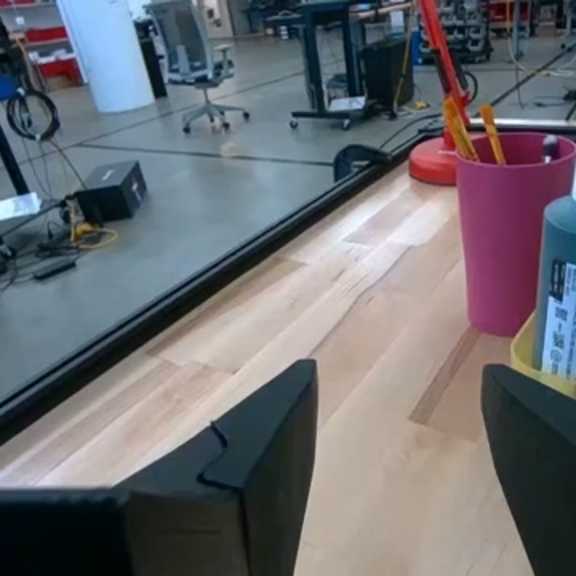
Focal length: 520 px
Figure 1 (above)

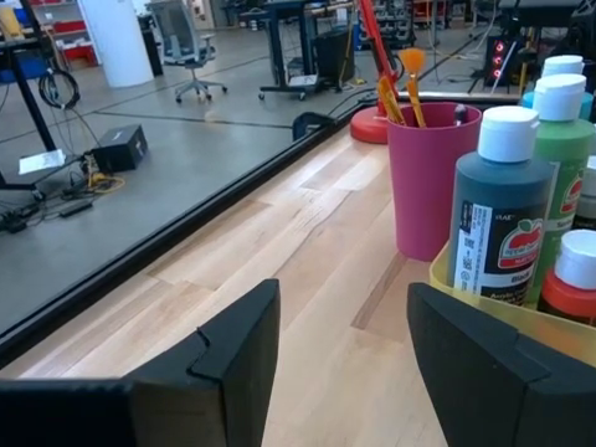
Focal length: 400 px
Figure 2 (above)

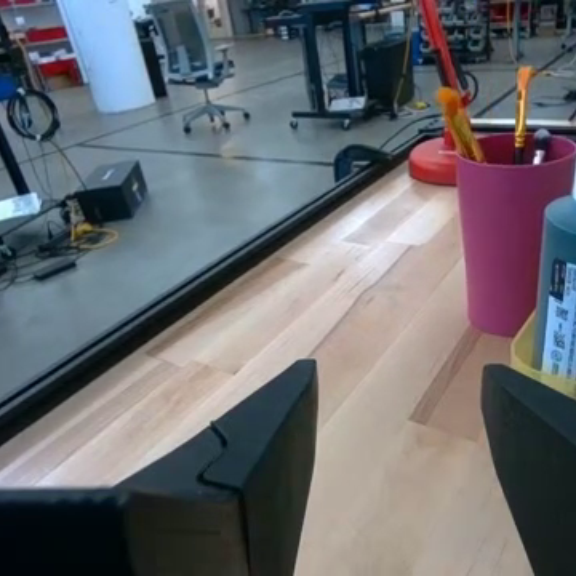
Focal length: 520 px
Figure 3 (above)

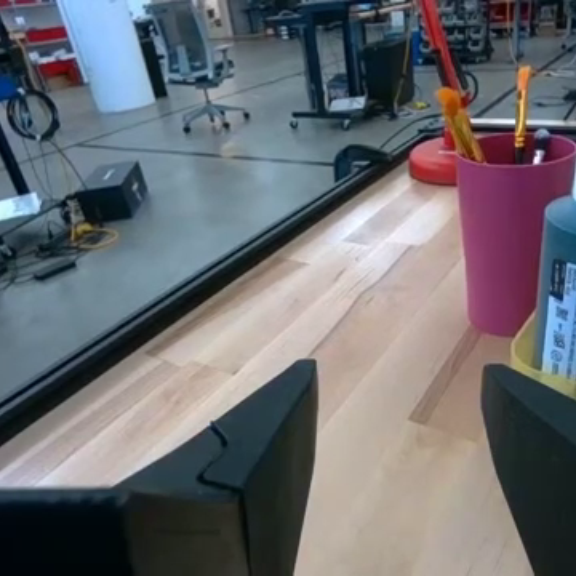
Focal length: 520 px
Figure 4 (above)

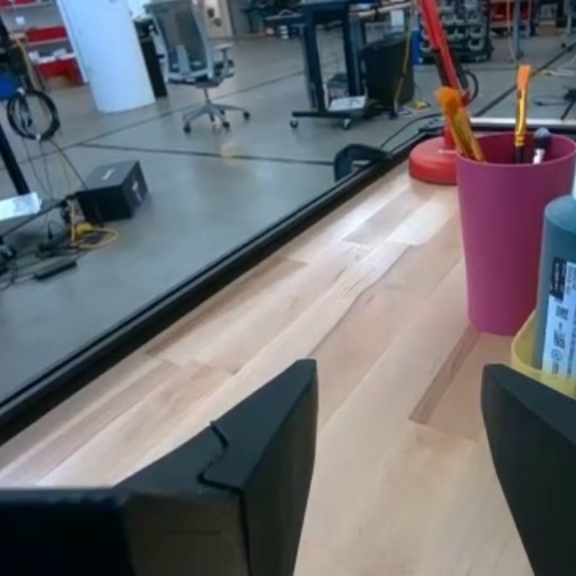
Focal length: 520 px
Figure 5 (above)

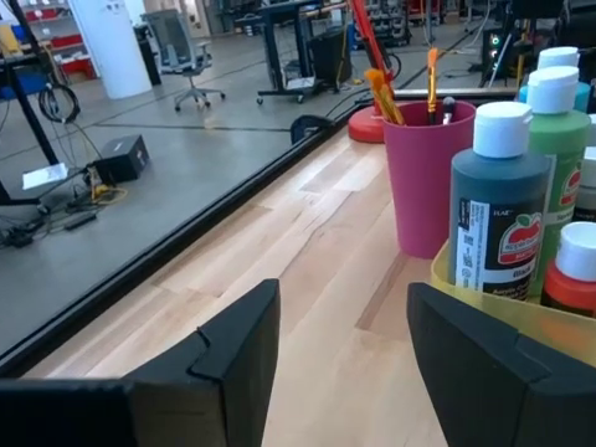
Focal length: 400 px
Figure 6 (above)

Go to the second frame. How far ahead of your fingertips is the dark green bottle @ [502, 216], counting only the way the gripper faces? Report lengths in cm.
10.3 centimeters
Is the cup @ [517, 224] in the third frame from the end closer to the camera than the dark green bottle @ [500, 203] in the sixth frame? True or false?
false
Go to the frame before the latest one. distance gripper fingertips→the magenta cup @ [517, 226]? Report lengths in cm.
24.1 centimeters
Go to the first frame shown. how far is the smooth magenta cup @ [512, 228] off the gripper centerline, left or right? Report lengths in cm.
8.9 centimeters to the right
